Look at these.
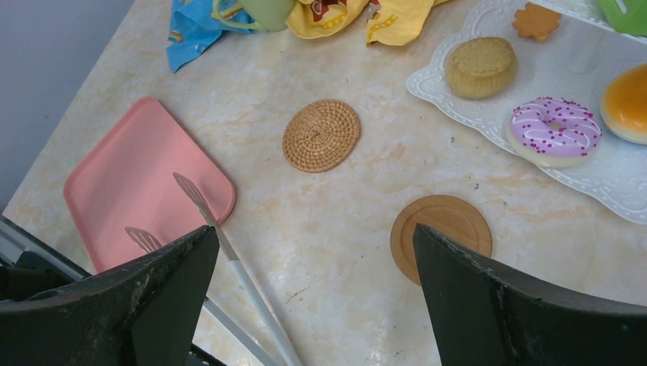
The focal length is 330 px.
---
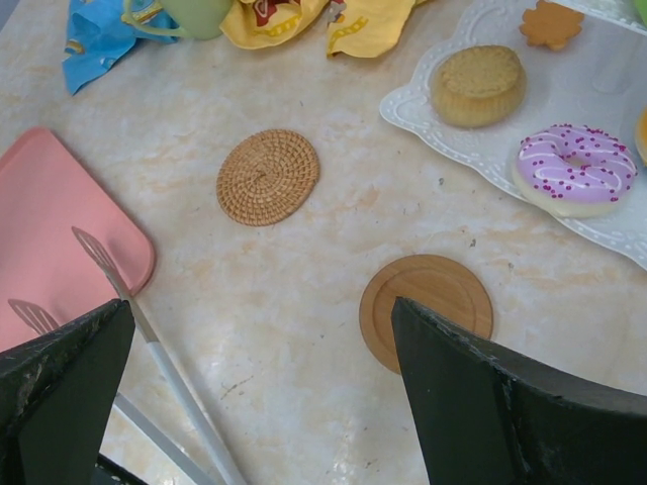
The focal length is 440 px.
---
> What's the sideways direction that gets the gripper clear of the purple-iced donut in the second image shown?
Left.
